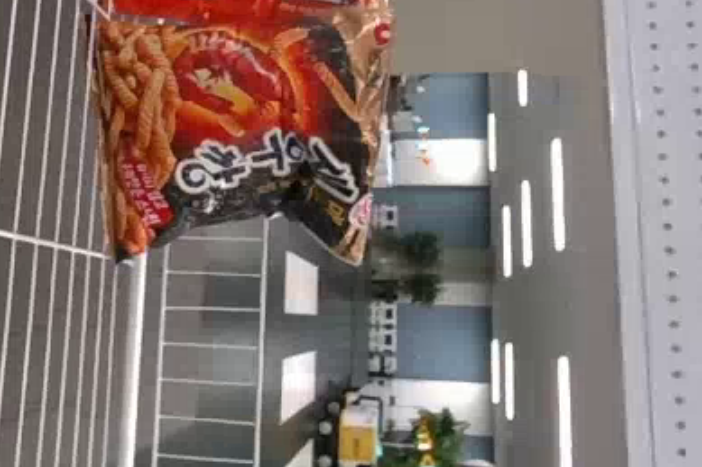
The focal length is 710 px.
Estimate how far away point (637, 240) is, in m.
0.474
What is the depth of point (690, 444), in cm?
44.6
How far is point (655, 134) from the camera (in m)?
0.486
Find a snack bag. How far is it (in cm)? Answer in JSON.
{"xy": [235, 123], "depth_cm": 44.2}
